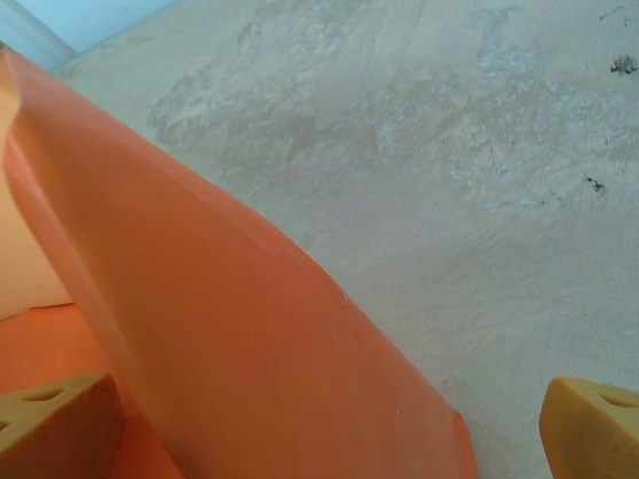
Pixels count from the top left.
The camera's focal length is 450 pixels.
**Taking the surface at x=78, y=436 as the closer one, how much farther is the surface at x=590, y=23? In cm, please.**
16.9

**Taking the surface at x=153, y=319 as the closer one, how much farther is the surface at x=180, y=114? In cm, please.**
31.3

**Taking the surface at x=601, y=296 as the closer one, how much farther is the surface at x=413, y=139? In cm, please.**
7.4

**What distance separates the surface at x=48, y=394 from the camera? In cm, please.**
8.5

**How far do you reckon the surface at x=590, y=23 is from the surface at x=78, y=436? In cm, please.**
30.4

